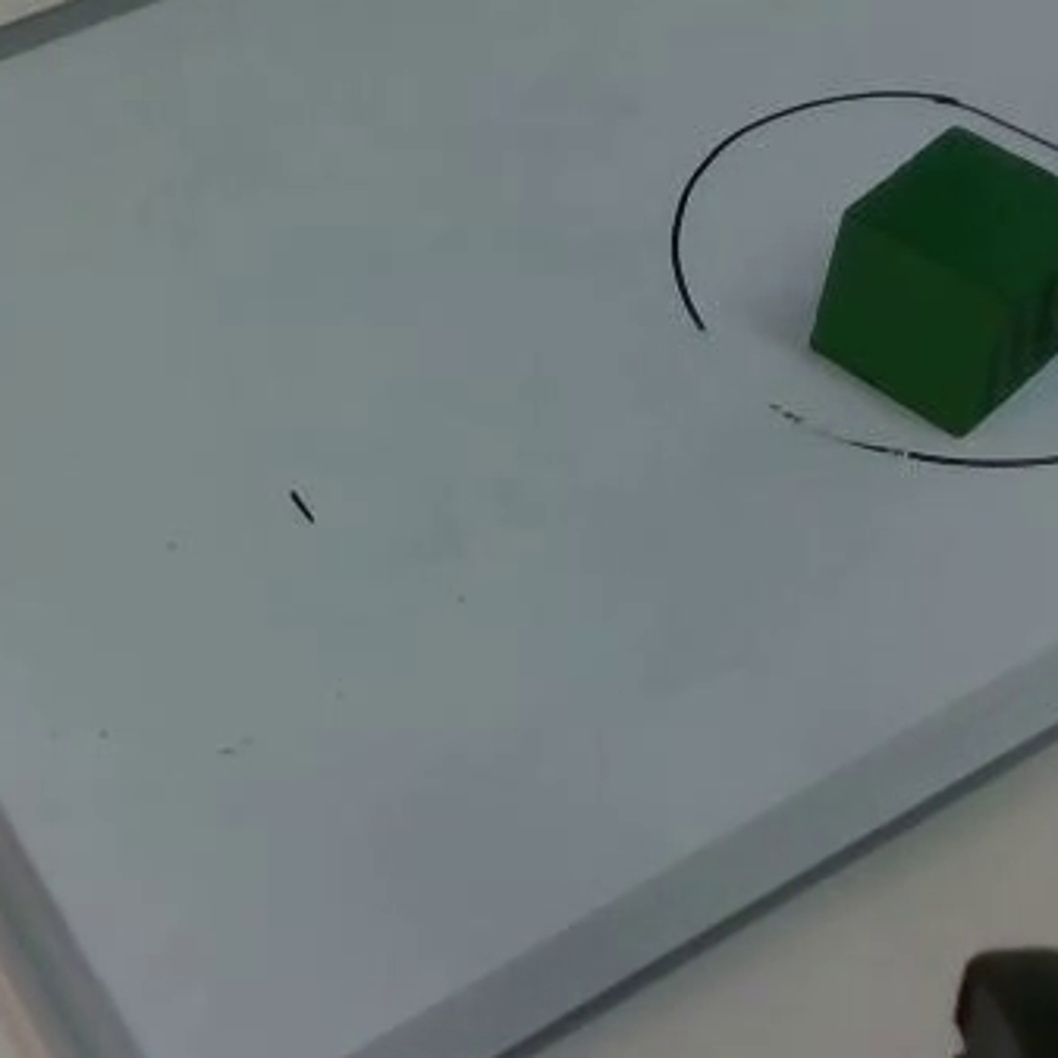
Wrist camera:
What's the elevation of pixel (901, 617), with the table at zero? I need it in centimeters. ~0.0 centimetres
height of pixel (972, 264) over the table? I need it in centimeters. ~5.1 centimetres
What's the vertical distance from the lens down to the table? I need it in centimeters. ~38.2 centimetres
